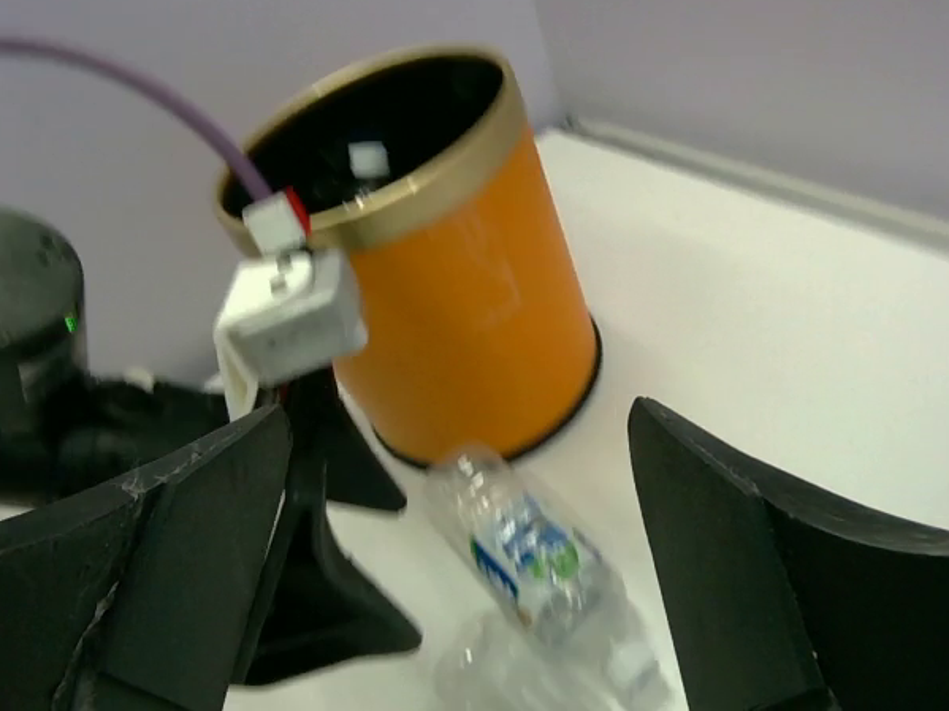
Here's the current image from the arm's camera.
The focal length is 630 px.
To slide the white cap at (369, 157) away from the bottle at (548, 577), which way do I push it, left or right, from the camera's view? -> Left.
Seen from the camera, to align the gripper with the white cap at (369, 157), should I move the gripper left or right? -> Left.
